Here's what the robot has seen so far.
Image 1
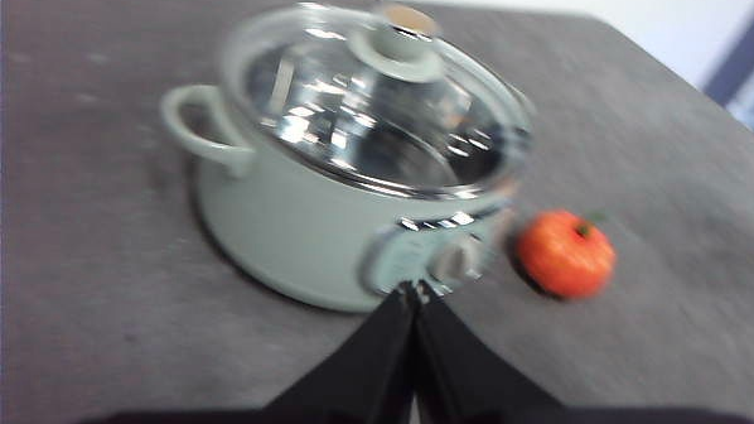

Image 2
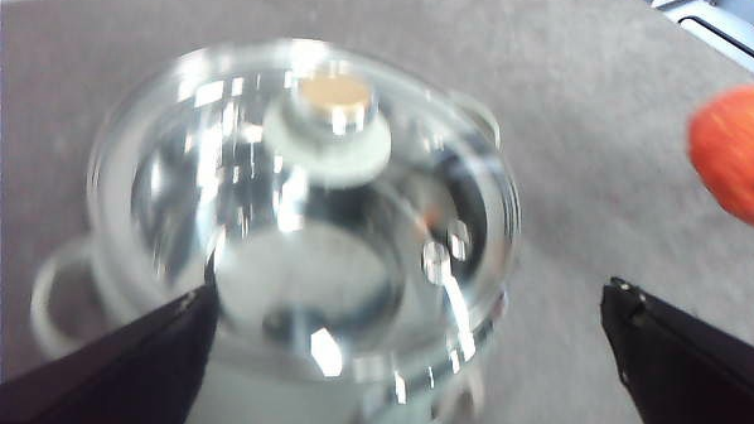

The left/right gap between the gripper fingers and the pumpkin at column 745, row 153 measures 19.6 centimeters to the right.
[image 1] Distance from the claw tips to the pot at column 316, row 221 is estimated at 23.5 centimeters.
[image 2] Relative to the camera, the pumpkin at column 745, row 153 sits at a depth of 34.0 centimeters.
